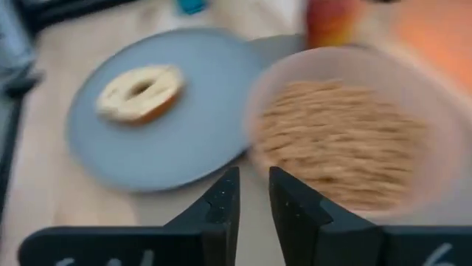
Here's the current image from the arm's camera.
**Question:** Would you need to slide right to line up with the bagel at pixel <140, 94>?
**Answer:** no

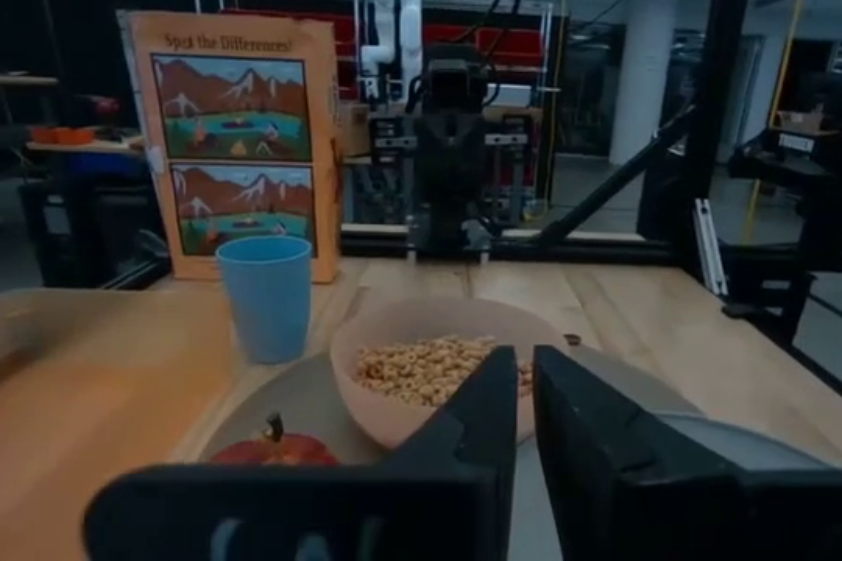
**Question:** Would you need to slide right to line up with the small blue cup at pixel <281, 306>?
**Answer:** no

